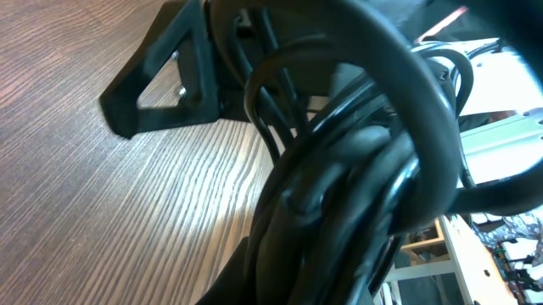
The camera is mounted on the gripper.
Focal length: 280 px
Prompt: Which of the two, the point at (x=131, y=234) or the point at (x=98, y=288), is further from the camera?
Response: point at (x=131, y=234)

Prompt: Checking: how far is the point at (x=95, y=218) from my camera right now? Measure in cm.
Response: 23.7

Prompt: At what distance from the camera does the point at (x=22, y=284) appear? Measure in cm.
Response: 18.9

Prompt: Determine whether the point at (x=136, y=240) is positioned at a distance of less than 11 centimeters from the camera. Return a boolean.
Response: false

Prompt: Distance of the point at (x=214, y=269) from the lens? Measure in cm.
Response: 30.2

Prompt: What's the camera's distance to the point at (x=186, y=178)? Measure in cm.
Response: 32.3

